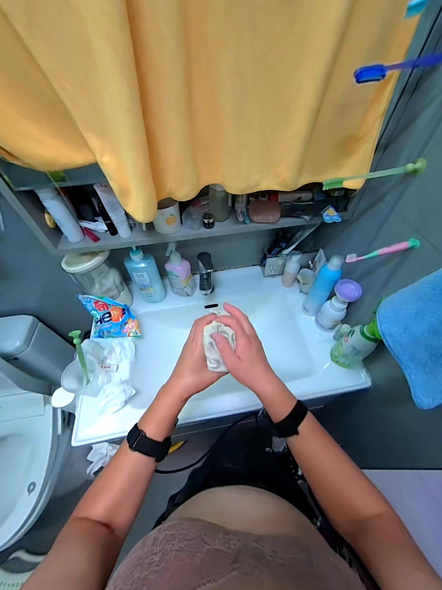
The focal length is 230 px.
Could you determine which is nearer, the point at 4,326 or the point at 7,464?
the point at 4,326

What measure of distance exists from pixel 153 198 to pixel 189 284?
15.46 inches

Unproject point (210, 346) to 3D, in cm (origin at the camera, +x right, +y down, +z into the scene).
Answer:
(-1.8, 8.5, 38.4)

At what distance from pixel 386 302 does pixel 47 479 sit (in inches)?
48.59

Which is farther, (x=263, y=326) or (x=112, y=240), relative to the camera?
(x=263, y=326)

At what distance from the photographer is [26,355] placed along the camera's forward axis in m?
0.860

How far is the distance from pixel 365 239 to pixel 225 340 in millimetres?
479

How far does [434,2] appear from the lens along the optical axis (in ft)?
1.130

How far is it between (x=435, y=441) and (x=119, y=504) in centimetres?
62.2

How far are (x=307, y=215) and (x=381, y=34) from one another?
316 mm

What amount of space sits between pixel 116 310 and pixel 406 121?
0.836m

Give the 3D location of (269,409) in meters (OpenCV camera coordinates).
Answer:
(0.079, 0.185, 0.370)

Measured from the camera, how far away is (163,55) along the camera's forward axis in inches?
12.38

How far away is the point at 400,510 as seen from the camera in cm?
110.2

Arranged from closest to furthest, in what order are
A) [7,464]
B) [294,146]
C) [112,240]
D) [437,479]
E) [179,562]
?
[179,562] < [294,146] < [112,240] < [7,464] < [437,479]

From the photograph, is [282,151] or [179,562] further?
[282,151]

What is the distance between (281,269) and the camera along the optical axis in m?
0.836

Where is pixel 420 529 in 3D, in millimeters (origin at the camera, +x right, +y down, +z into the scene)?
(908, 1064, 1044)

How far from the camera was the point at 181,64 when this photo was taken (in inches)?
12.67

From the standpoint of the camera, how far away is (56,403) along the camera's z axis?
64.8 cm

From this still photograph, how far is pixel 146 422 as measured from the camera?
0.360m

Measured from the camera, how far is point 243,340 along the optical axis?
39.3 cm

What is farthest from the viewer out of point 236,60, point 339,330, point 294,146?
point 339,330
